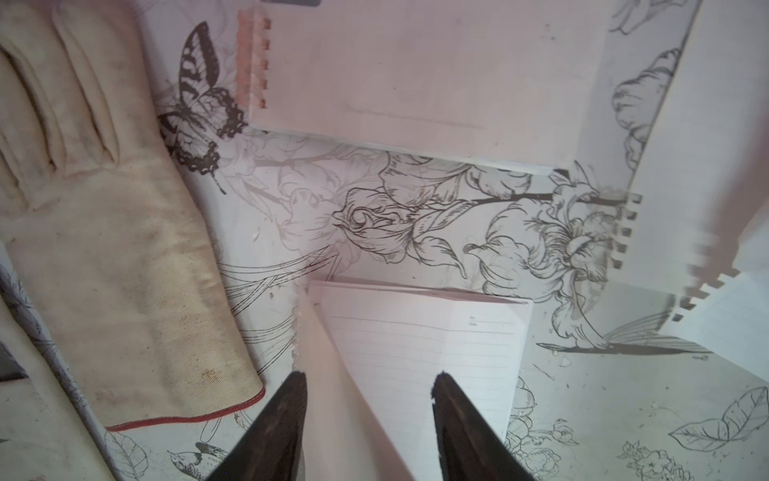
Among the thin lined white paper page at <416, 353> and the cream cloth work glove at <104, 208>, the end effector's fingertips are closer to the thin lined white paper page.
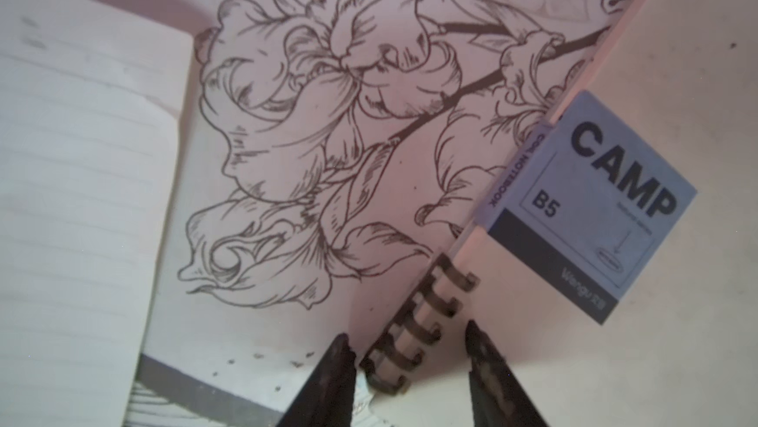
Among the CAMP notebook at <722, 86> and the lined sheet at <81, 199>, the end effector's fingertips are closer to the lined sheet.
